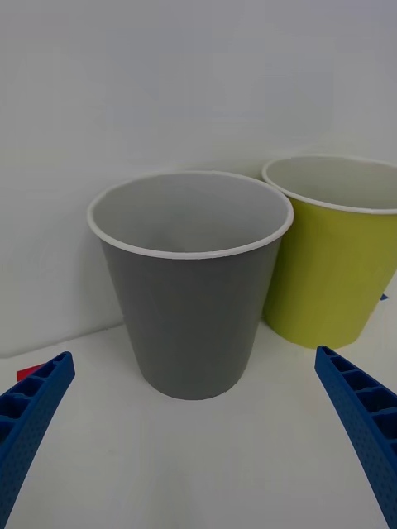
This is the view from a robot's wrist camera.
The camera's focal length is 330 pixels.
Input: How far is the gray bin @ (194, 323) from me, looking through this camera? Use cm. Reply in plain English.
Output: Roughly 31.5 cm from the viewpoint.
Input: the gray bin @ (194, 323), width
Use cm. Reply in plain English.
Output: Looks like 17.9 cm.
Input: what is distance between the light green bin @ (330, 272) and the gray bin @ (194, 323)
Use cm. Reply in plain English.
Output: The distance is about 18.0 cm.
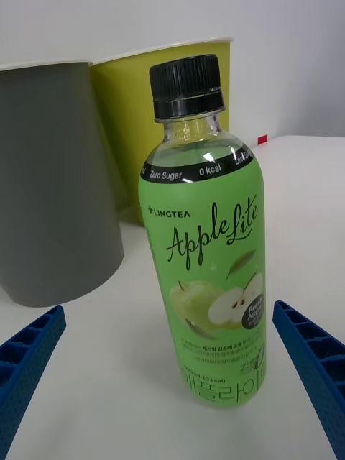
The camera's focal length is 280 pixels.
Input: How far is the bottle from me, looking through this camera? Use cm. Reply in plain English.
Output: Roughly 13.5 cm from the viewpoint.
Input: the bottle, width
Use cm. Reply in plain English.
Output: Looks like 5.9 cm.
